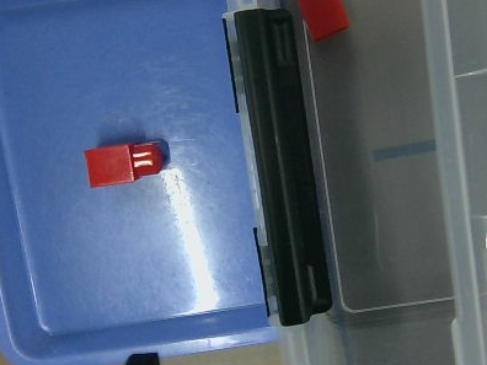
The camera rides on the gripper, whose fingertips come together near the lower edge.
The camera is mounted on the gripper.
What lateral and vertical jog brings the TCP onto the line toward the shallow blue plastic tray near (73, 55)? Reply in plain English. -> 198 millimeters left and 105 millimeters up, then it's aligned.
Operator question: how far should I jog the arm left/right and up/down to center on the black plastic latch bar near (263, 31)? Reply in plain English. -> Jog 29 millimeters left and 108 millimeters up.
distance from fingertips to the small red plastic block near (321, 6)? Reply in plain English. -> The small red plastic block near (321, 6) is 327 millimeters away.
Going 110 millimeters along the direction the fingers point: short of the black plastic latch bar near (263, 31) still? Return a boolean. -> true
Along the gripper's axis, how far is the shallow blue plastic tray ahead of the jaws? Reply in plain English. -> About 331 millimeters along the axis.
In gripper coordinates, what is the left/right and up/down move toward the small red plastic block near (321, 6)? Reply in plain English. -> To center the small red plastic block near (321, 6) on the tool axis, the gripper moves 9 millimeters right and 141 millimeters up.
